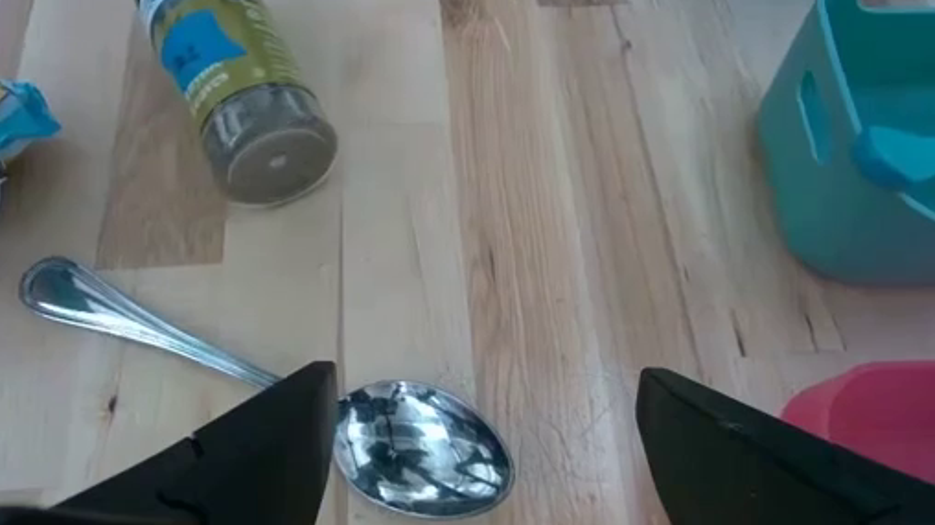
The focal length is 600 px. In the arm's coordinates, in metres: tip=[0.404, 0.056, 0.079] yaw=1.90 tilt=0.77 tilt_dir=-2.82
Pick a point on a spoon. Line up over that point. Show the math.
Spoon: at (398, 443)
Going straight down, the gripper lands at: (469, 449)
Error right in the picture ≈ -0.021 m
Error up in the picture ≈ 0.002 m
Picture right, in the arm's axes = (cos(yaw), sin(yaw)) = (cos(1.90), sin(1.90)) = (-0.323, 0.946)
Picture up, in the arm's axes = (-sin(yaw), cos(yaw)) = (-0.946, -0.323)
Move = error right × picture right + error up × picture up = -0.021 × (-0.323, 0.946) + 0.002 × (-0.946, -0.323) = (0.005, -0.021) m
Target = tip + move = (0.404, 0.056) + (0.005, -0.021) = (0.409, 0.035) m
Length of the move = √(0.005² + (-0.021)²) = 0.022 m
Lined up already (within 0.02 m)? 0.022 ≥ 0.02, so no
